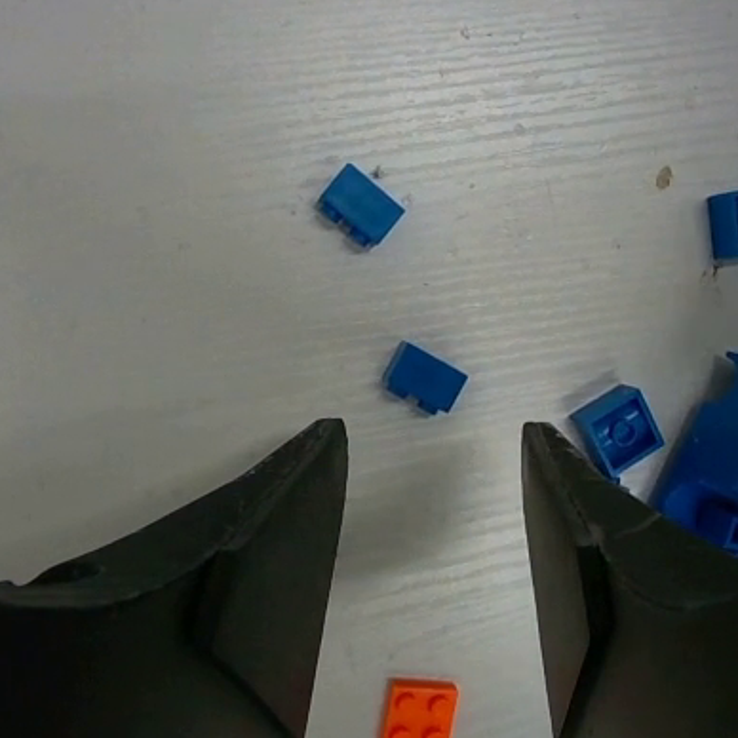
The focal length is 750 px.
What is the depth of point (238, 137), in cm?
15.6
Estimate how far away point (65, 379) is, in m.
0.151
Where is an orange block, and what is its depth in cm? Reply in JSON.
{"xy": [419, 718], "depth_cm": 17.5}
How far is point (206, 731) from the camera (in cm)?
7.1
